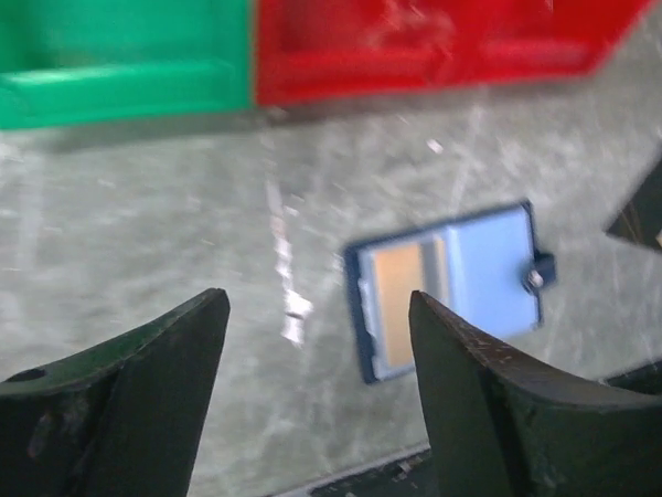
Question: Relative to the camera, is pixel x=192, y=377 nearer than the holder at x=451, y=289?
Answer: yes

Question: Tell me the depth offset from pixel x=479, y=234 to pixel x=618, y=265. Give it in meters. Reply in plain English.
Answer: The range offset of pixel x=618, y=265 beyond pixel x=479, y=234 is 0.055 m.

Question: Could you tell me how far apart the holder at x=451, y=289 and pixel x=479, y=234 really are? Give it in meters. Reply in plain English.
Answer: A string stretched from the holder at x=451, y=289 to pixel x=479, y=234 would measure 0.046 m.

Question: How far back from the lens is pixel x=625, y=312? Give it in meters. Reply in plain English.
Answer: The camera is separated from pixel x=625, y=312 by 0.385 m.

